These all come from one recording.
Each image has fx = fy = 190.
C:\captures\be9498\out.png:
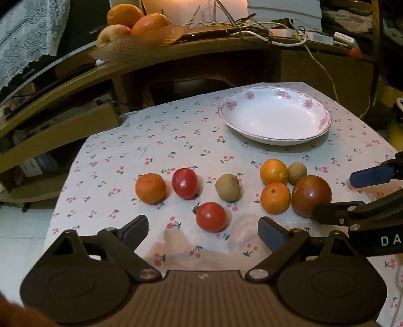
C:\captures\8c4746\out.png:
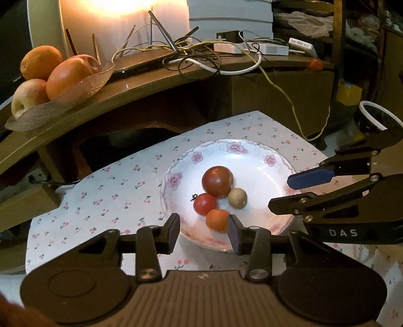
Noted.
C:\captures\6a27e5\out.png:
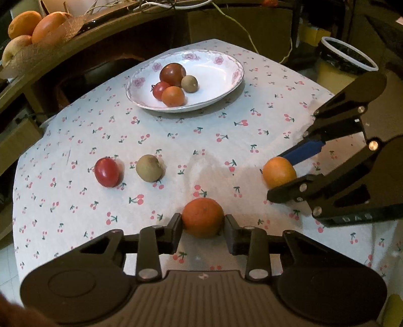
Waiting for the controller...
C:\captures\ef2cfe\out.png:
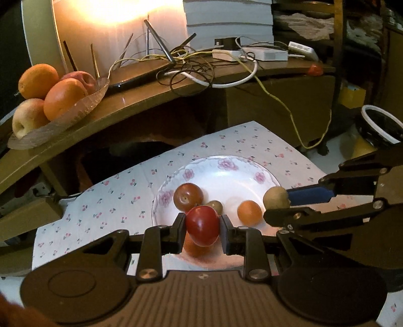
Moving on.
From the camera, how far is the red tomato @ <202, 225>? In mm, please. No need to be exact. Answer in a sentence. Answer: The z-distance from the camera to the red tomato @ <202, 225> is 139 millimetres.
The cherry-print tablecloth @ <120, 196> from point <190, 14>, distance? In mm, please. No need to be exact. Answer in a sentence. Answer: A straight line from the cherry-print tablecloth @ <120, 196> to point <190, 14> would be 618 millimetres long.
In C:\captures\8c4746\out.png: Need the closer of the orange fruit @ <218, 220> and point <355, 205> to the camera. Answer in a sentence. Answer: Between point <355, 205> and the orange fruit @ <218, 220>, the nearer to the camera turns out to be point <355, 205>.
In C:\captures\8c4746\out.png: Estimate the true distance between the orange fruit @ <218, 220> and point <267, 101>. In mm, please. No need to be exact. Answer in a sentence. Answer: The distance from the orange fruit @ <218, 220> to point <267, 101> is 349 millimetres.
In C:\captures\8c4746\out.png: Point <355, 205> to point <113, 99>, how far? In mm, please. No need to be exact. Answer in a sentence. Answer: Taking depth into account, point <355, 205> and point <113, 99> are 324 millimetres apart.
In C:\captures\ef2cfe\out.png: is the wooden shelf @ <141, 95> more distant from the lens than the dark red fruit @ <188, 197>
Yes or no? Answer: yes
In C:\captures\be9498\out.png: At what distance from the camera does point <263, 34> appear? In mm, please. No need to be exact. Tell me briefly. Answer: The distance between the lens and point <263, 34> is 352 millimetres.
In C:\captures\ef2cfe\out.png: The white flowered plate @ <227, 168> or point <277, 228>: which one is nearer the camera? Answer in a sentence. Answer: Comparing how far the white flowered plate @ <227, 168> and point <277, 228> are from the camera, the nearer is point <277, 228>.
